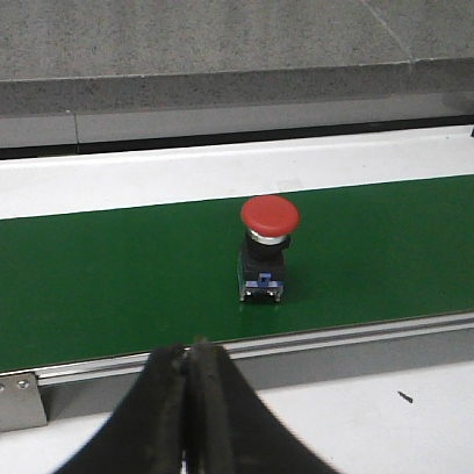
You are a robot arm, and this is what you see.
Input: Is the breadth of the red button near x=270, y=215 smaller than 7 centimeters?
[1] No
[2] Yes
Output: 2
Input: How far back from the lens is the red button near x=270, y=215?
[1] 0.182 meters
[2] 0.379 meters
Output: 2
